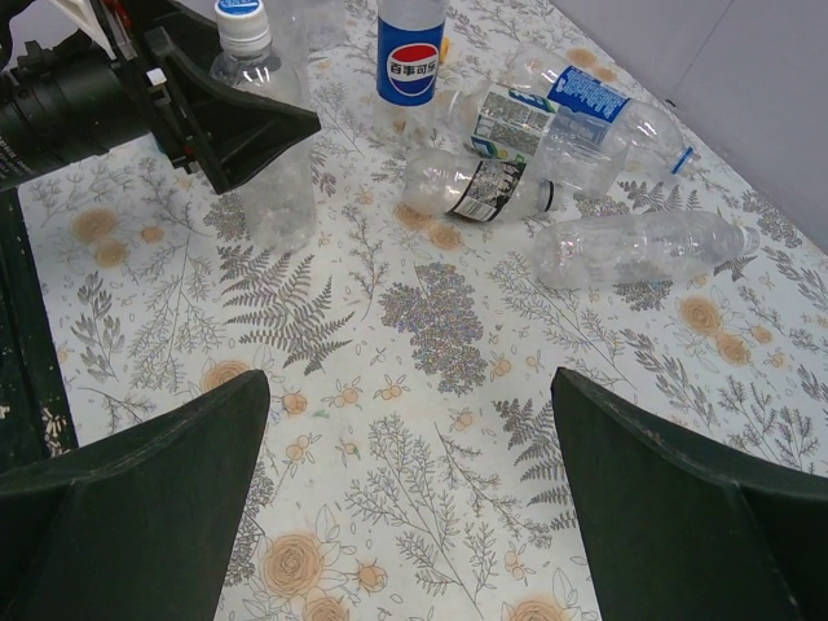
### Lateral shift needed to align the end effector with the cap at (242, 22)? Roughly is fine.
It comes to 103 mm to the left.

### Would the gripper still be short of the Pepsi bottle at (412, 25) after advancing 180 mm in the direction it points?
Yes

### How much reach is still needed along the approach axis to get level with the cap at (242, 22)? Roughly is fine.
The cap at (242, 22): 248 mm.

